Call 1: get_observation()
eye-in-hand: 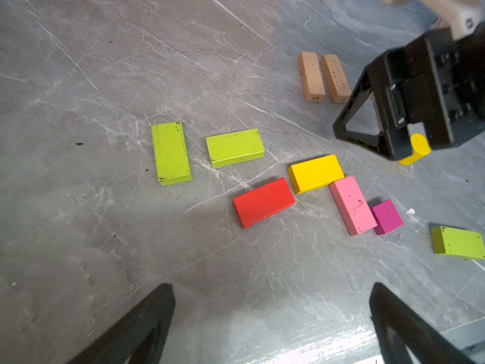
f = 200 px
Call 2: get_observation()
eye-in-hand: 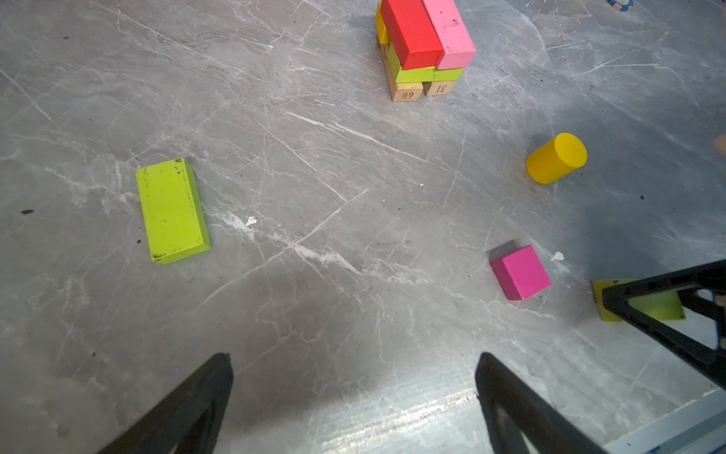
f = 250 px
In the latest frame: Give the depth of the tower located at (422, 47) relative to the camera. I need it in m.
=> 0.195 metres
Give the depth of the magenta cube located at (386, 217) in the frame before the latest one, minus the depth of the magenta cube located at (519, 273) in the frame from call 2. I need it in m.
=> 0.049 metres
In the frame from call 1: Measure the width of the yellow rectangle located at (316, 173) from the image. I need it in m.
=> 0.033 metres
